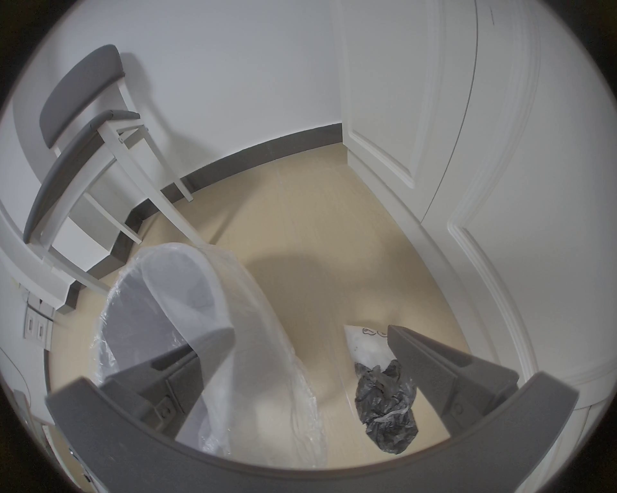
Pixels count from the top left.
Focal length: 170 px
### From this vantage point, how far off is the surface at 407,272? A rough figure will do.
0.34 m

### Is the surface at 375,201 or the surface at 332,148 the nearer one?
The surface at 375,201

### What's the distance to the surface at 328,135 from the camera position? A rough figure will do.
0.67 m

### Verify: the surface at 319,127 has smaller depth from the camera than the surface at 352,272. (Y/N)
N

